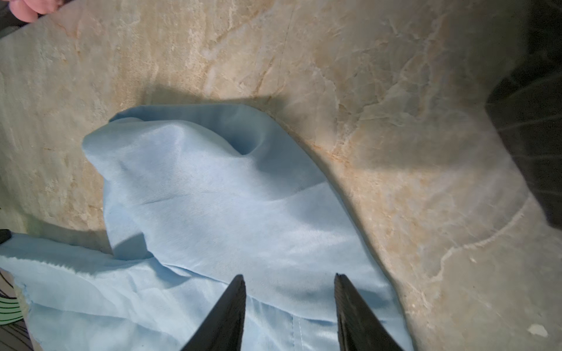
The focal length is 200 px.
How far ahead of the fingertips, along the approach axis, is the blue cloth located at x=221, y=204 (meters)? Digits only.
0.062
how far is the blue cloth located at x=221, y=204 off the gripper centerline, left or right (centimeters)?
left: 4.9
